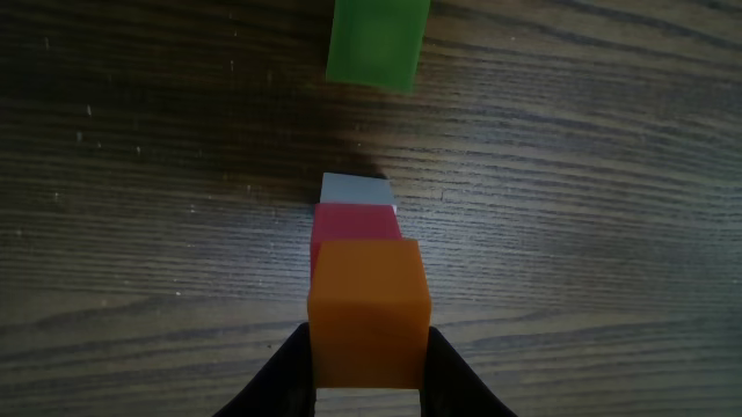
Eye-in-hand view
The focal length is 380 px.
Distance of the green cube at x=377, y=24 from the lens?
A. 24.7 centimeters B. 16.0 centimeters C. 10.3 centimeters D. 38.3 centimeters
C
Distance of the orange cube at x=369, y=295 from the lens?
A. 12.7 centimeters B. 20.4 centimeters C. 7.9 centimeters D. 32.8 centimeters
C
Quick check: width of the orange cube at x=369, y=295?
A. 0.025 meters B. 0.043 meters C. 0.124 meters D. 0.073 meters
A
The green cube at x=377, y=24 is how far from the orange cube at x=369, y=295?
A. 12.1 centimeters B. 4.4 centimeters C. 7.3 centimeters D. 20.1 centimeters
C
